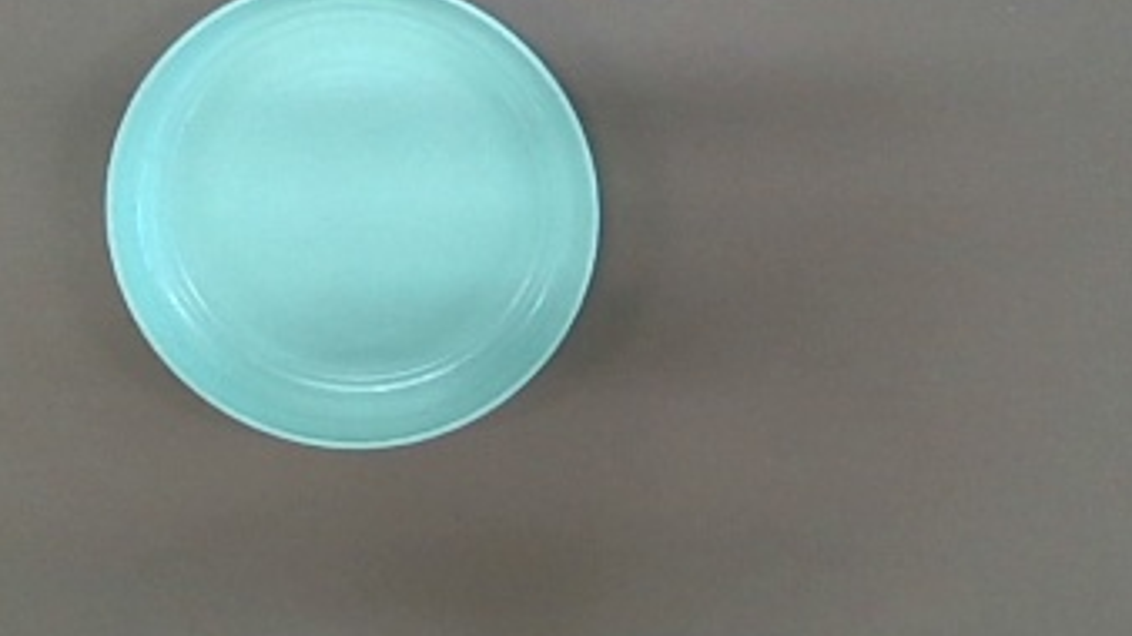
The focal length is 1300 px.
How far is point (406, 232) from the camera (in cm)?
54.7
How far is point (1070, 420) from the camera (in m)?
0.57
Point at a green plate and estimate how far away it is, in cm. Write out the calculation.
Location: (349, 205)
Endpoints: (105, 212), (601, 212)
Span in pixels = 601 - 105 = 496 px
Physical span: about 20.0 cm
Depth = focal length * physical span / span in pixels = 1300 * 20.0 / 496 = 52.4 cm
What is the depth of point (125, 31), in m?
0.53
